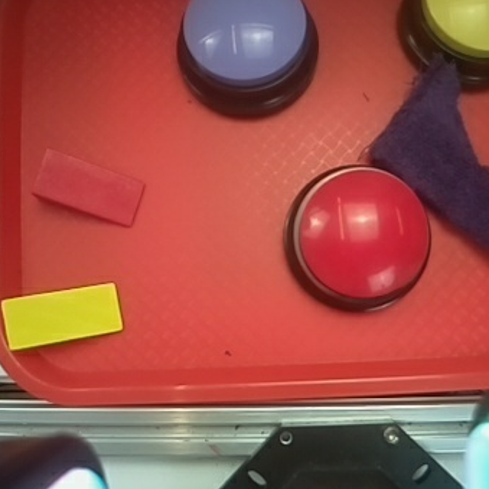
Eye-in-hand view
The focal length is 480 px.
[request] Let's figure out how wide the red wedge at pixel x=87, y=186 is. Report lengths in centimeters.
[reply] roughly 2.9 centimeters
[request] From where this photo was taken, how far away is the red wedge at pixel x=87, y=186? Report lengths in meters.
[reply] roughly 0.284 meters
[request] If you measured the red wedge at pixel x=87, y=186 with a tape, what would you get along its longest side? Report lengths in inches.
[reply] roughly 2.4 inches
